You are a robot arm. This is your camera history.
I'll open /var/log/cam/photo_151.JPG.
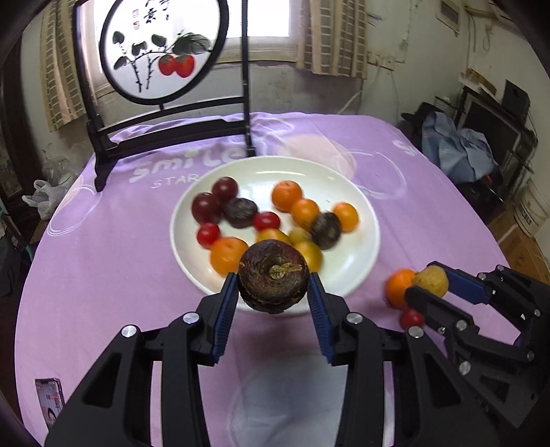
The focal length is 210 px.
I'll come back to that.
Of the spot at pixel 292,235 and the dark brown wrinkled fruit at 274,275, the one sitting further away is the spot at pixel 292,235.
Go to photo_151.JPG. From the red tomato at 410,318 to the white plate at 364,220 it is 13.8cm.
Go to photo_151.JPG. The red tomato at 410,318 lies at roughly 17.3cm from the camera.
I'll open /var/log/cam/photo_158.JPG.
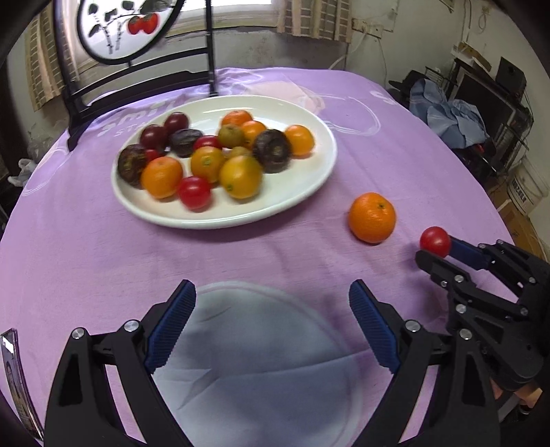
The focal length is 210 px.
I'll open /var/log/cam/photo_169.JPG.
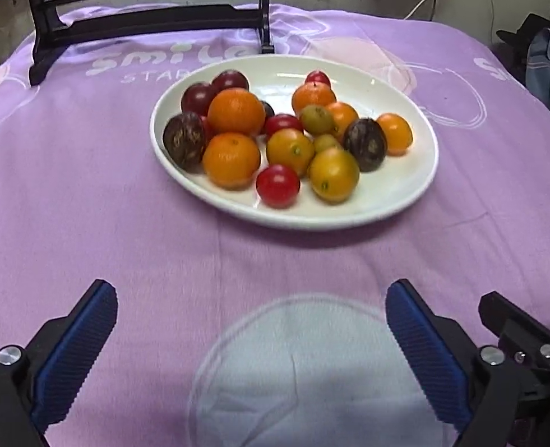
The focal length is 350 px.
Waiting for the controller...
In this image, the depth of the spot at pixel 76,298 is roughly 20.0cm.
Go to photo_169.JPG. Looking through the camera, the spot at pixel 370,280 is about 22.9cm away.
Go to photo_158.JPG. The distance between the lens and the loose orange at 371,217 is 16.1cm.
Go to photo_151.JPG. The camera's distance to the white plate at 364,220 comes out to 25.9cm.
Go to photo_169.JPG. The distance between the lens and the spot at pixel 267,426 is 16.6cm.
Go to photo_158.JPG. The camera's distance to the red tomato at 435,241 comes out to 13.3cm.
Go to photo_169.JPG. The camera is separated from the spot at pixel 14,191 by 24.9cm.
